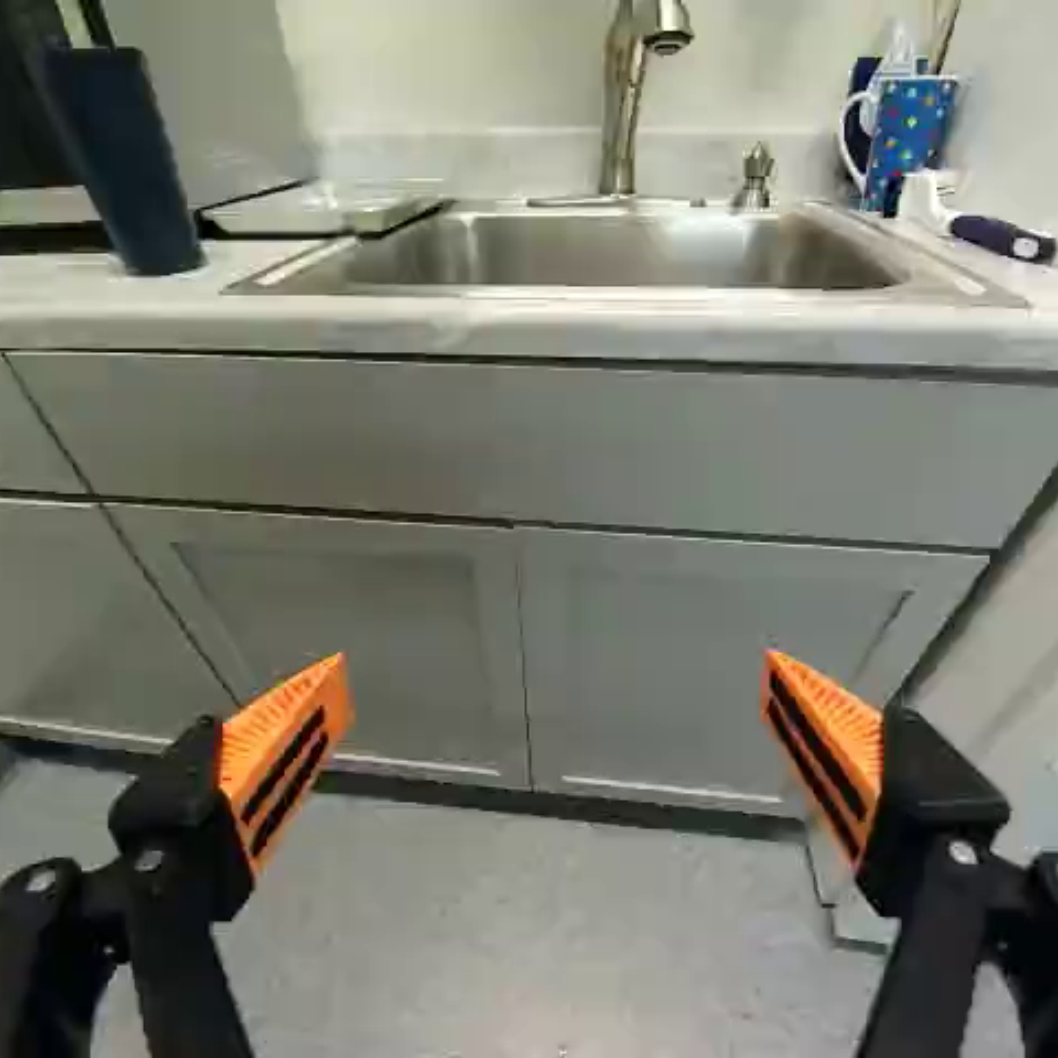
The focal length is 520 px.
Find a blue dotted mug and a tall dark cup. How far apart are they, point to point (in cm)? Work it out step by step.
Blue dotted mug: pixel (907, 131), depth: about 58.3 cm
Tall dark cup: pixel (120, 162), depth: about 40.2 cm
Offset across the image: about 77.2 cm
Depth offset = 58.3 - 40.2 = 18.1 cm
Total distance = sqrt(offset across the image^2 + depth offset^2) = sqrt(77.2^2 + 18.1^2) = 79.3 cm
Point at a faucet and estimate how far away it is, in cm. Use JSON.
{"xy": [627, 102], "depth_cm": 61.2}
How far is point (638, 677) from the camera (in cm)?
58.1
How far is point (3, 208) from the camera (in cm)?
52.1
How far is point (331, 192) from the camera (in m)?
0.785
